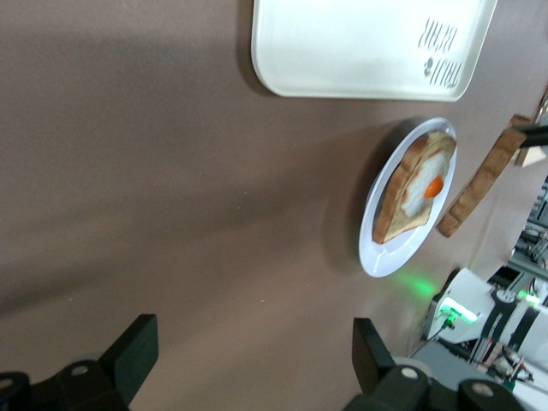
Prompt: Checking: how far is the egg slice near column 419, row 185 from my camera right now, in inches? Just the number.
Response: 15.4

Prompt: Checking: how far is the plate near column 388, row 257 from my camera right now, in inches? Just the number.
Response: 18.0

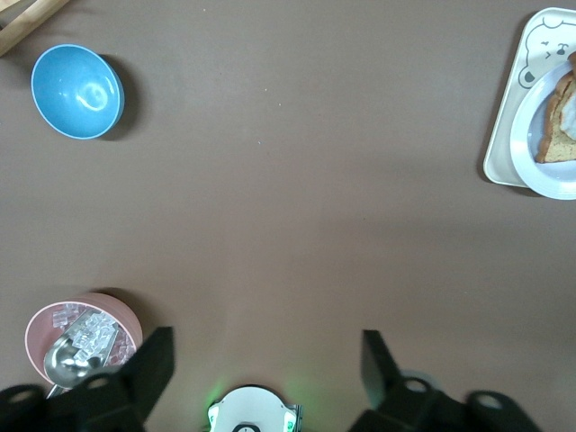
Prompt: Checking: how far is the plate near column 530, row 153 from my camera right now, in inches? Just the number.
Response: 22.2

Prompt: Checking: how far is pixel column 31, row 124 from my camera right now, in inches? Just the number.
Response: 23.2

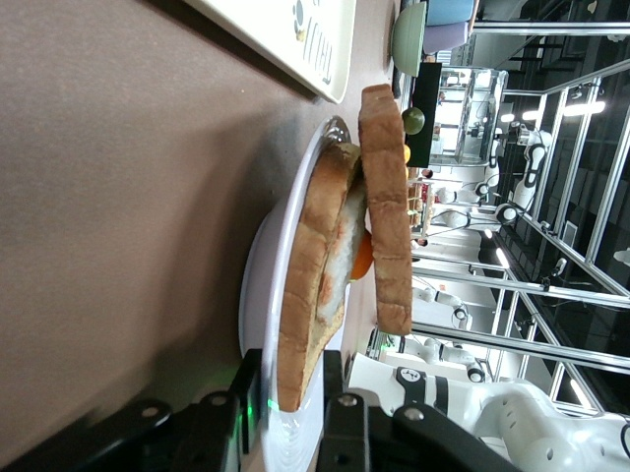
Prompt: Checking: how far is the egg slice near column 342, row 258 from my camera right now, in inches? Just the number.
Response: 7.8

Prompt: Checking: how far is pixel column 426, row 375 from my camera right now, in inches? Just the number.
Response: 28.9

